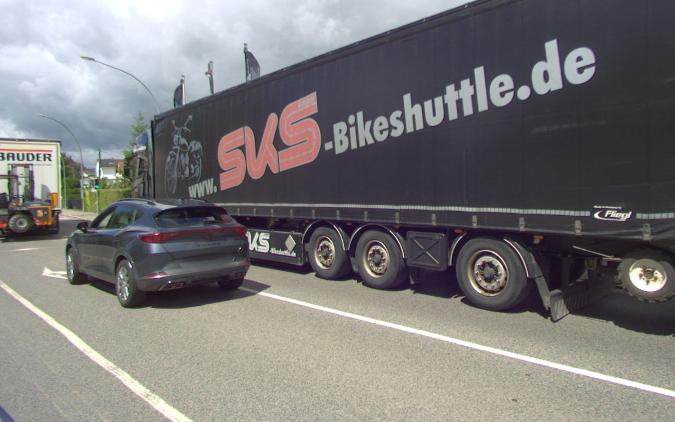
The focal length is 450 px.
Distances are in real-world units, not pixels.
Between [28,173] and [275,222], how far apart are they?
13144 millimetres

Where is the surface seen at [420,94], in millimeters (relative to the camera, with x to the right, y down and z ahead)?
(1213, -1650, 6448)

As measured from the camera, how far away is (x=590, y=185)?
4.79m

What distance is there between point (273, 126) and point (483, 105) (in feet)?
15.7

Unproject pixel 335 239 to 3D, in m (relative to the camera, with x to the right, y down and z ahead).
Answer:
(-0.03, 0.48, 7.94)

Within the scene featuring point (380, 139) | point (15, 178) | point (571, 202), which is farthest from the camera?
point (15, 178)

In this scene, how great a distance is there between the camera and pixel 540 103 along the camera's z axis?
5.14 m

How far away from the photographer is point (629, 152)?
14.6 feet

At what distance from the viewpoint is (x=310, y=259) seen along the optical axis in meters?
8.85

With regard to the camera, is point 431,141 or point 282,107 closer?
point 431,141

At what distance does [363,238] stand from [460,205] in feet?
7.27

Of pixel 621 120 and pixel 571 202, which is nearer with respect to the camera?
pixel 621 120

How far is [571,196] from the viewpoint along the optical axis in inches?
193

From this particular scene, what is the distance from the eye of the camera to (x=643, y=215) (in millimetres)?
4441

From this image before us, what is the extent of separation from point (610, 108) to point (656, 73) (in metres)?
0.50

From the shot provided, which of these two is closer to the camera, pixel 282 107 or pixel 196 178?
pixel 282 107

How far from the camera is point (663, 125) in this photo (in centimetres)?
426

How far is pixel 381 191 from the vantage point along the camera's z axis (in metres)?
7.06

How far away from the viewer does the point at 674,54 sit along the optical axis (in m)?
4.13

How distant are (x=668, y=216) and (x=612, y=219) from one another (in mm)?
494

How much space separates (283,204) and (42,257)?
25.8ft

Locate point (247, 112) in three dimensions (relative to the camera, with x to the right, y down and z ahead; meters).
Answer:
(-1.96, -2.11, 9.81)

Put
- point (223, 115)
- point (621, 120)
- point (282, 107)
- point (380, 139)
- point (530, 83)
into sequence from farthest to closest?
point (223, 115) > point (282, 107) > point (380, 139) > point (530, 83) > point (621, 120)
